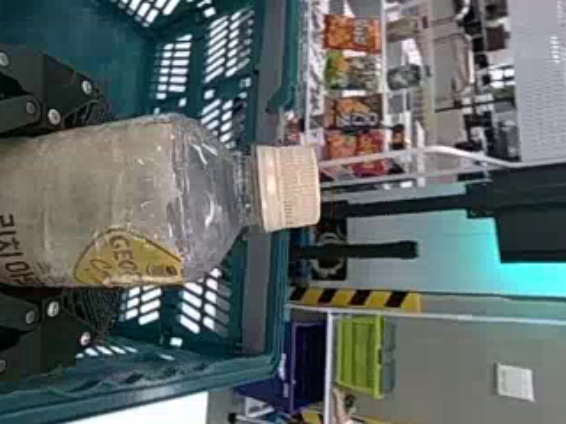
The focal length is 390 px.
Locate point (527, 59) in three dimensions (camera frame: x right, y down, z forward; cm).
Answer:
(77.7, -48.7, 126.1)

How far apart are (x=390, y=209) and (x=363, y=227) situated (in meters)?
0.884

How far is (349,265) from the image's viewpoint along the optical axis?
219.3cm

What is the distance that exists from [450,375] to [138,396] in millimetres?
1896

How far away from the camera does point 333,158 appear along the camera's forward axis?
1424mm

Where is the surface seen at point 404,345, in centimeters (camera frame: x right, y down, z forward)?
(59.3, 65.8, 192.6)

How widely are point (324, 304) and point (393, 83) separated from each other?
4.314 ft

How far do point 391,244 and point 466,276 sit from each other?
548 mm

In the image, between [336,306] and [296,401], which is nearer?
[296,401]

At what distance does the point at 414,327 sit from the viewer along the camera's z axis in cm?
192.1

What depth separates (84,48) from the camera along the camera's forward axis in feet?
1.526

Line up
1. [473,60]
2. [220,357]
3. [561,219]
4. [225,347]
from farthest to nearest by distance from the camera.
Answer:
[473,60] > [561,219] > [225,347] > [220,357]

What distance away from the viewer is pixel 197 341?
1.247 feet

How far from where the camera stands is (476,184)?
1.217 meters

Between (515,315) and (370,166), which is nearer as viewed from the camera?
(370,166)

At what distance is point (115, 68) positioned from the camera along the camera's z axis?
50.0cm

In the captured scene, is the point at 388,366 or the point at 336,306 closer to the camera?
the point at 388,366

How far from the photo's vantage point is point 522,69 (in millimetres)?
1264

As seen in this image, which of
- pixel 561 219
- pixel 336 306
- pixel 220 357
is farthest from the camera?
pixel 336 306

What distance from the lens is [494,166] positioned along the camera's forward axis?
4.188 ft

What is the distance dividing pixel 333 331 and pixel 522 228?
91.4 cm

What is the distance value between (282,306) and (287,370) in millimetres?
1381

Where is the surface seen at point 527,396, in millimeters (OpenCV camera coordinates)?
(1001, 758, 1631)
